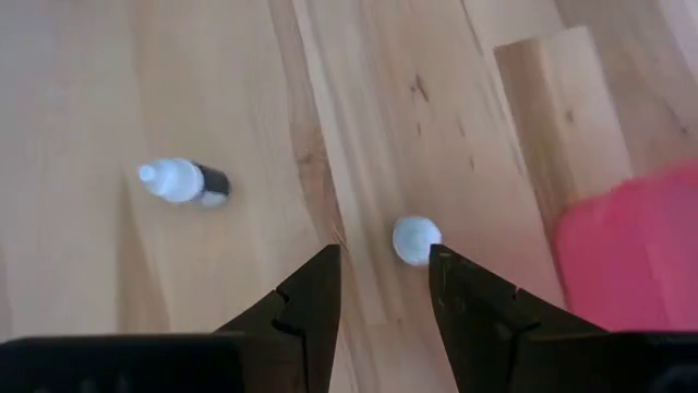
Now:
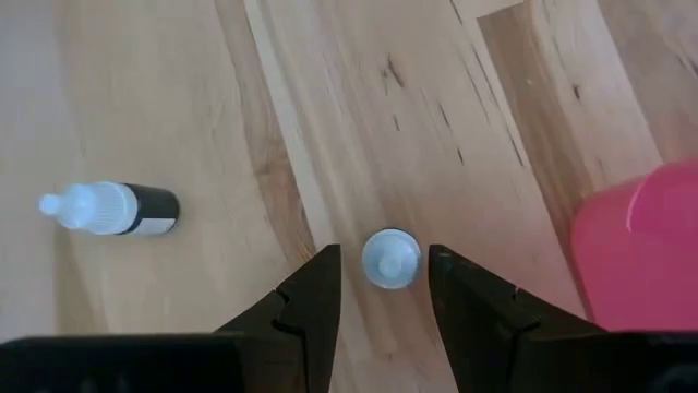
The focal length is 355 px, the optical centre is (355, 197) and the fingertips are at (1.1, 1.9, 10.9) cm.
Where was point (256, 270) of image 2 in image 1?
[291, 243]
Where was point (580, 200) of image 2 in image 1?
[567, 205]
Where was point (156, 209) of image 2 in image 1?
[214, 185]
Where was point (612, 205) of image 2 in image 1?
[590, 209]
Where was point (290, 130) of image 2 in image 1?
[329, 128]
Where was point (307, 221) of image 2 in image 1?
[338, 204]
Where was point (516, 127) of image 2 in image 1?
[518, 141]
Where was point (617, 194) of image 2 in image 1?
[595, 200]
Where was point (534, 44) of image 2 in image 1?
[539, 75]
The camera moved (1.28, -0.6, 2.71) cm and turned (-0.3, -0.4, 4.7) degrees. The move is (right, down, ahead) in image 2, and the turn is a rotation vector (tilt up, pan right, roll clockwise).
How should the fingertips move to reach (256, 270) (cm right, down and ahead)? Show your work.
In image 1: (291, 243)
Lens distortion: small
With the camera's turn undone = (291, 243) rotated by (0.3, 0.4, -4.7) degrees = (297, 246)
Shift in x = 297 - 256 = 41 px
Pixels from centre = 297 - 355 = -58 px
Depth = (focal length * move right - pixels from centre * move ahead) / shift = (355 * 1.28 - (-58) * 2.71) / 41 = (454.4 - (-157.18)) / 41 = 611.58 / 41 = 14.9 cm
Right of the camera = (x - centre x) * depth / focal length = (256 - 355) * 14.9 / 355 = -4.2 cm
Down from the camera = (y - centre y) * depth / focal length = (270 - 197) * 14.9 / 355 = 3.1 cm
Offset = (right, down, depth) - fingertips = (-4.2, 3.1, 14.9) - (1.1, 1.9, 10.9) = (-5.3, 1.2, 4.0) cm
Is that point where the fingertips would close? no
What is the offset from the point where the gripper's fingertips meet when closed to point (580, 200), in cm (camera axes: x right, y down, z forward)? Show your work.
In image 1: (567, 205)
Lens distortion: small
With the camera's turn undone = (567, 205) rotated by (0.3, 0.4, -4.7) degrees = (570, 186)
Shift in y = 186 - 200 = -14 px
Pixels from centre = 186 - 197 = -11 px
Depth = (focal length * move down - pixels from centre * move ahead) / shift = (355 * (-0.6) - (-11) * 2.71) / (-14) = (-213 - (-29.81)) / (-14) = -183.19 / (-14) = 13.1 cm
Right of the camera = (x - centre x) * depth / focal length = (580 - 355) * 13.1 / 355 = 8.3 cm
Down from the camera = (y - centre y) * depth / focal length = (200 - 197) * 13.1 / 355 = 0.1 cm
Offset = (right, down, depth) - fingertips = (8.3, 0.1, 13.1) - (1.1, 1.9, 10.9) = (7.2, -1.8, 2.2) cm
Is that point where the fingertips would close? no
